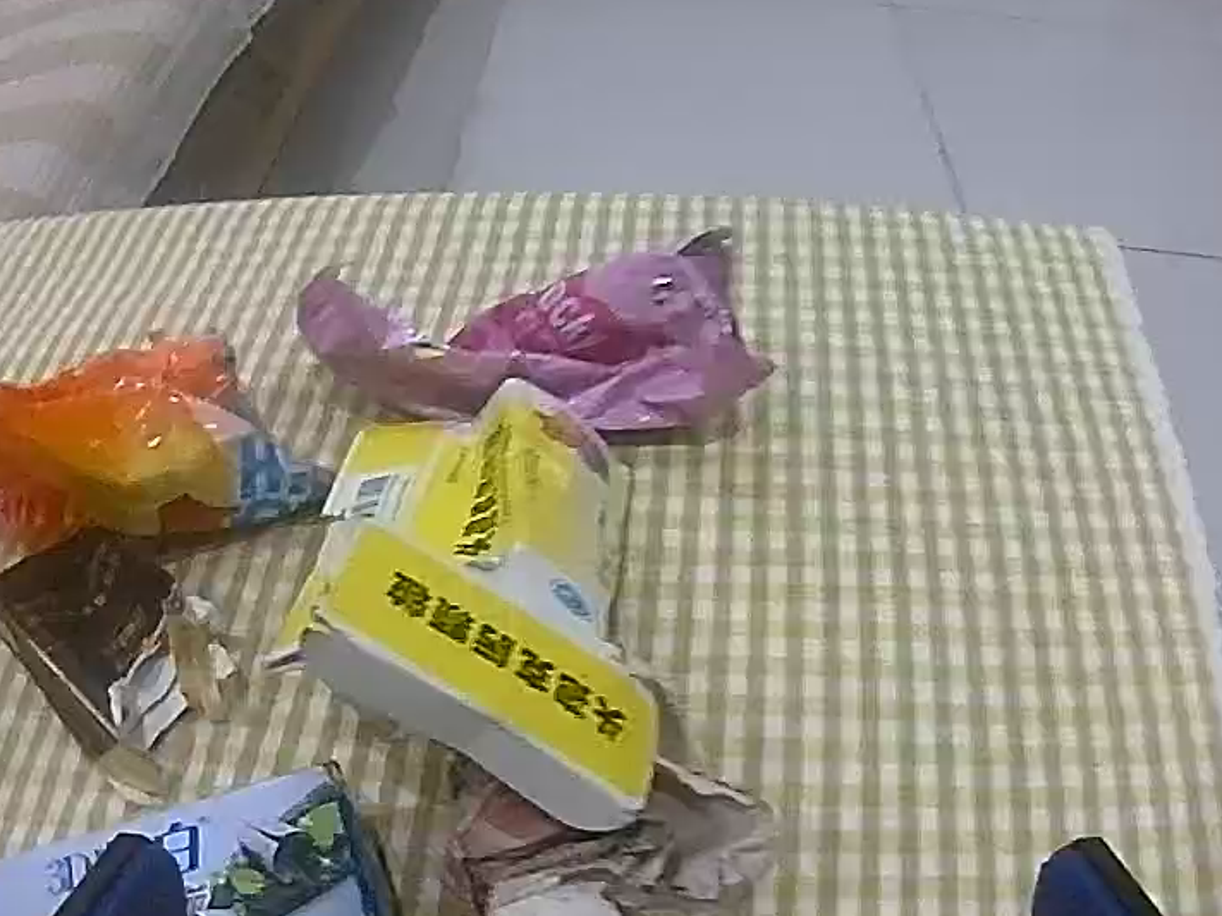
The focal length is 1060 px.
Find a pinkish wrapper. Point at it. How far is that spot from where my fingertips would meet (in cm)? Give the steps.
Where the fingertips would meet: at (619, 850), depth ≈ 12.9 cm
Pinkish wrapper: at (631, 342), depth ≈ 31.0 cm
Forward = object depth - fingertip depth = 31.0 - 12.9 = 18.1 cm
Right of the fingertips ≈ 0.5 cm
Down from the fingertips ≈ -10.1 cm
Straight-line distance = sqrt(forward^2 + right^2 + down^2) = sqrt(18.1^2 + 0.5^2 + (-10.1)^2) = 20.7 cm
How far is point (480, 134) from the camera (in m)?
1.22
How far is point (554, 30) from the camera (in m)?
1.38
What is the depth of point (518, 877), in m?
0.20
